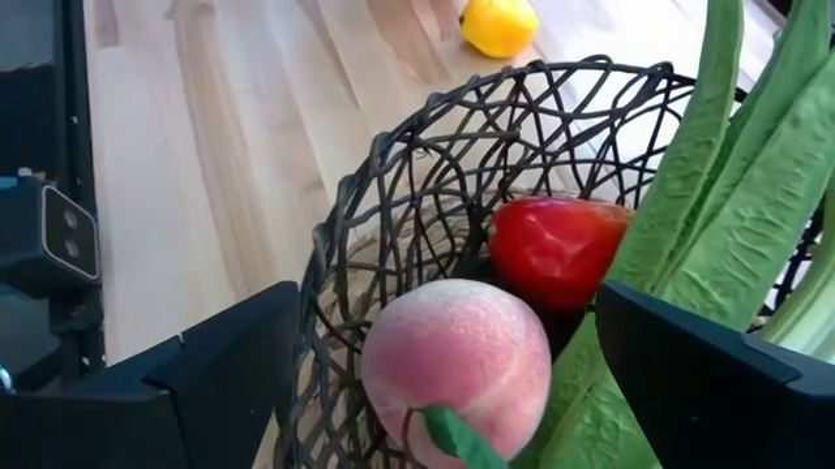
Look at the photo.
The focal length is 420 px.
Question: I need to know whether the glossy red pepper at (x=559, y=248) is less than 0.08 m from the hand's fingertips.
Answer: No.

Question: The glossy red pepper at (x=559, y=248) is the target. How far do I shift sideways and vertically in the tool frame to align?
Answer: 0.062 m to the right / 0.026 m down.

